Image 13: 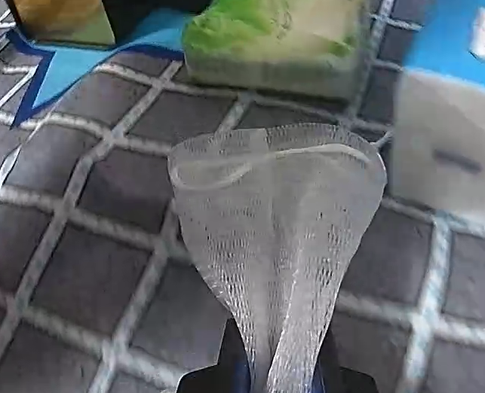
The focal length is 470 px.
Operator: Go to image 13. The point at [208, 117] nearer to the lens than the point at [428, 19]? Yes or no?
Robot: no
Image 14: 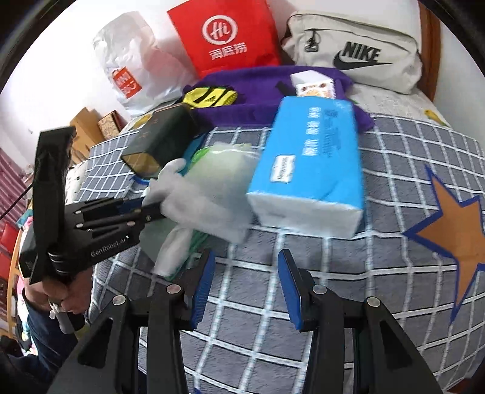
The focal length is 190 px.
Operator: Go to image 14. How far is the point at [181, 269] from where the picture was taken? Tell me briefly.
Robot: It's 177 millimeters away.
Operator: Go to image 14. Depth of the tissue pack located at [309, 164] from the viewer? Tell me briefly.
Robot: I'd estimate 134 millimeters.
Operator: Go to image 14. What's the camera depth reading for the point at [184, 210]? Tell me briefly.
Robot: Close to 170 millimeters.
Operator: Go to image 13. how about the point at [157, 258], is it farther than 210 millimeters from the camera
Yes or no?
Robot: no
